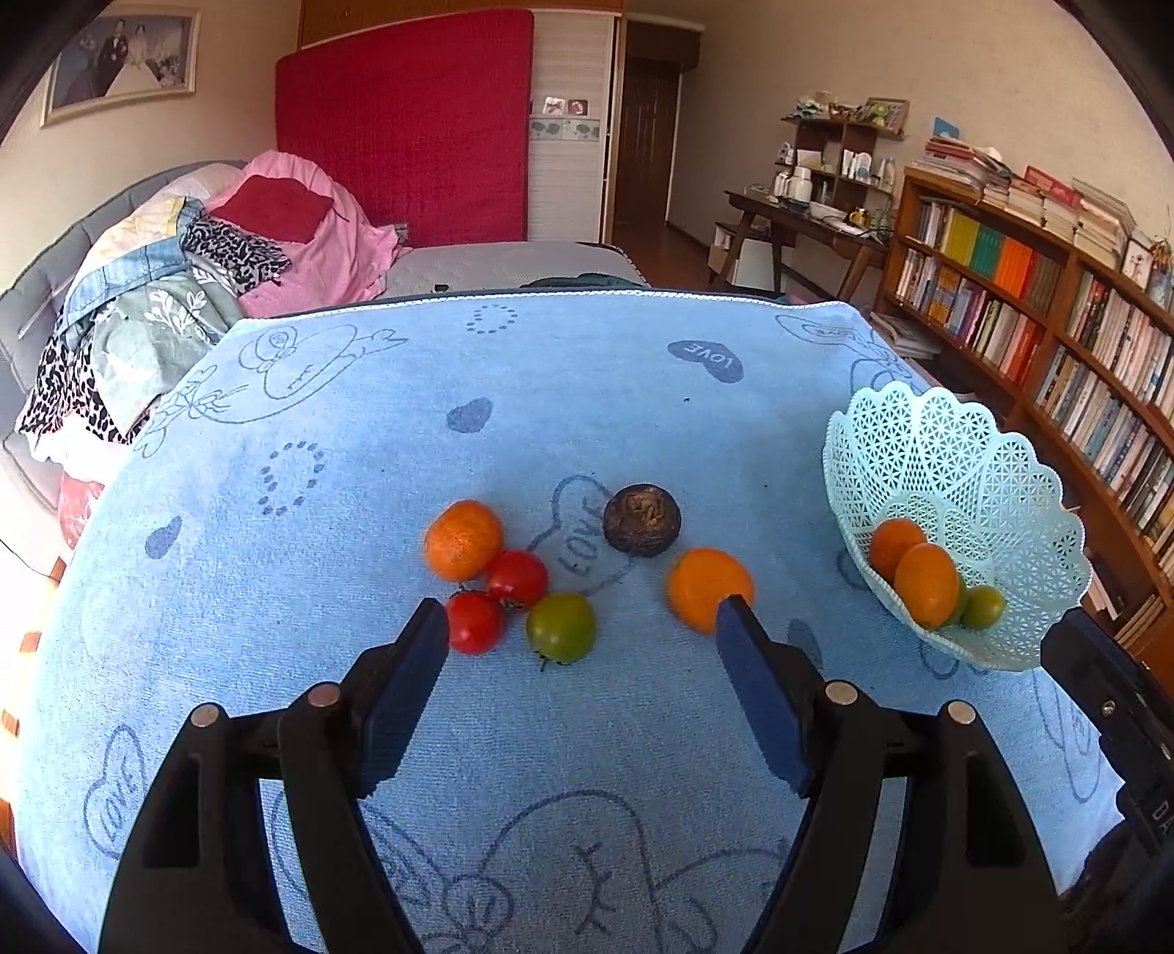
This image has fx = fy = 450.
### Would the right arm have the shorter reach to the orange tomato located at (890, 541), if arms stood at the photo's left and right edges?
Yes.

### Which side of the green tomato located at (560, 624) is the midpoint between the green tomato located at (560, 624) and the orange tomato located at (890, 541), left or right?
Right.

